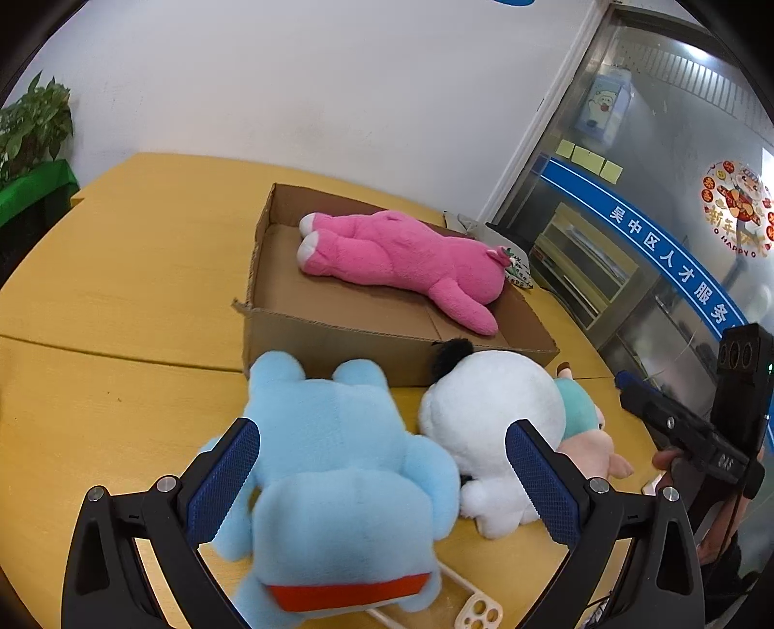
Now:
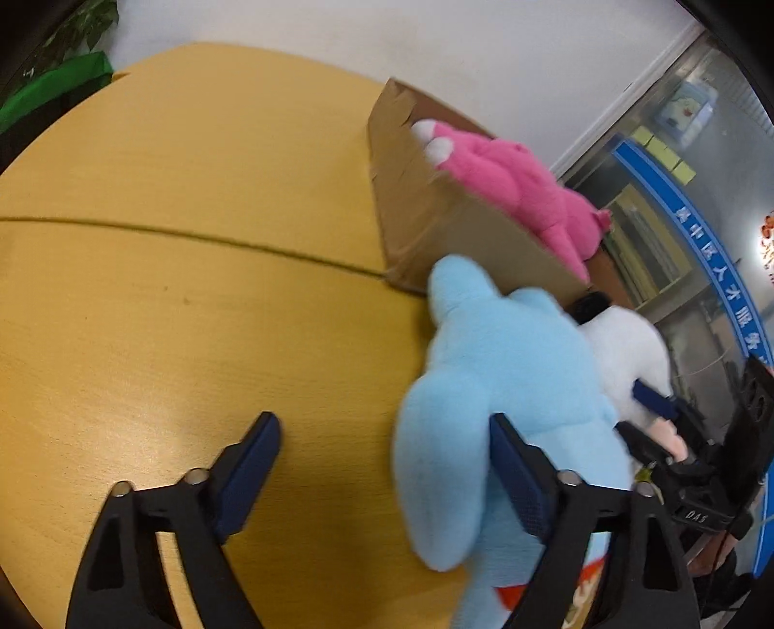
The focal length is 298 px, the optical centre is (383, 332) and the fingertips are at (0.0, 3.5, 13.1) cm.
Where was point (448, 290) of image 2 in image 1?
[256, 381]
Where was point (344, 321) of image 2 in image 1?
[208, 407]
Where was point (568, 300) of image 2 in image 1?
[421, 357]
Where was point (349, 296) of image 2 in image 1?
[213, 389]
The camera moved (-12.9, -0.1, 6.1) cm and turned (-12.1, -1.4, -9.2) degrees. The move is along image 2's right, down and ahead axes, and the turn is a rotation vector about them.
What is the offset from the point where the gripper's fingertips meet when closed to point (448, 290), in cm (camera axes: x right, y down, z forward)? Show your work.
Same point in image 1: (256, 381)
Lens distortion: small
Corrected for the turn = (256, 381) rotated by (12.1, 1.4, 9.2) degrees = (264, 298)
Shift in x = 264 - 448 = -184 px
Pixels from centre = 264 - 383 = -119 px
Depth = (focal length * move right - pixels from centre * move ahead) / shift = (298 * (-12.9) - (-119) * 6.1) / (-184) = (-3844.2 - (-725.9)) / (-184) = -3118.3 / (-184) = 16.9 cm
Right of the camera = (x - centre x) * depth / focal length = (448 - 383) * 16.9 / 298 = 3.7 cm
Down from the camera = (y - centre y) * depth / focal length = (290 - 332) * 16.9 / 298 = -2.4 cm
Offset = (right, down, depth) - fingertips = (3.7, -2.4, 16.9) - (0.0, 3.5, 13.1) = (3.7, -5.9, 3.8) cm
Would closing now pinch that exact spot? no
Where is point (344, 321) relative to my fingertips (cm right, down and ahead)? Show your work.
Same point in image 1: (208, 407)
Lens distortion: too large to triangulate
Depth by eye ≈ 17.2 cm
Right of the camera = (x - centre x) * depth / focal length = (344 - 383) * 17.2 / 298 = -2.3 cm
Down from the camera = (y - centre y) * depth / focal length = (321 - 332) * 17.2 / 298 = -0.6 cm
Offset = (right, down, depth) - fingertips = (-2.3, -0.6, 17.2) - (0.0, 3.5, 13.1) = (-2.3, -4.1, 4.1) cm
Would closing now pinch that exact spot? no
